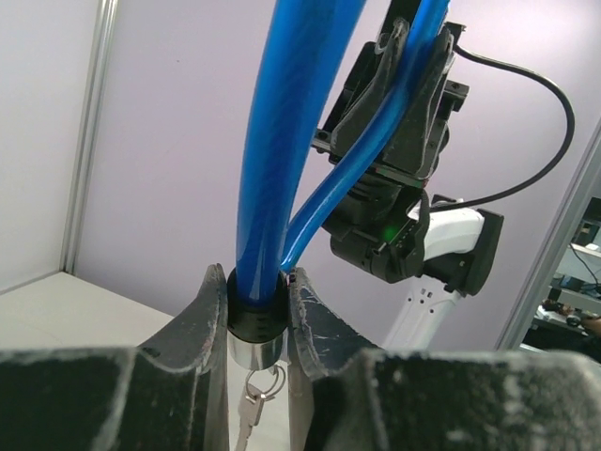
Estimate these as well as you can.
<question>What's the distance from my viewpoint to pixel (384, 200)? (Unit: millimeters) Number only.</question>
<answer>322</answer>
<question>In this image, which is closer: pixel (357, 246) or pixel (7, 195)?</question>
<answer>pixel (357, 246)</answer>
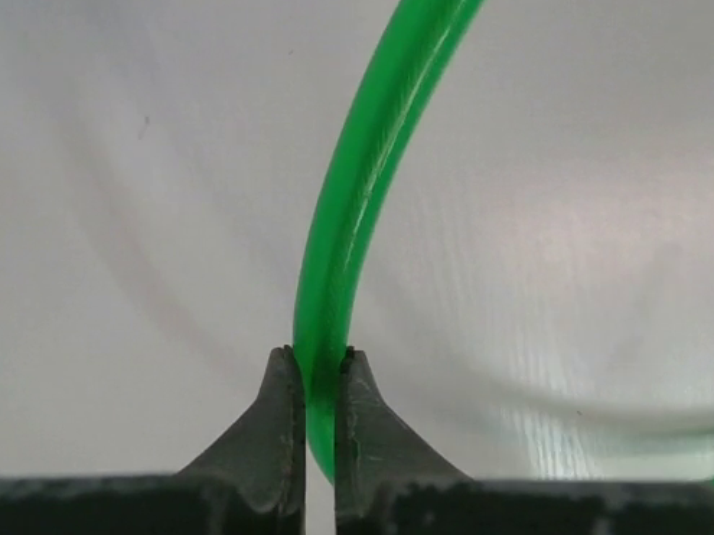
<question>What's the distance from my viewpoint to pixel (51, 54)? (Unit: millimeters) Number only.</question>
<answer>194</answer>
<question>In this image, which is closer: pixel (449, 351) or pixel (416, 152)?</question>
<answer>pixel (416, 152)</answer>
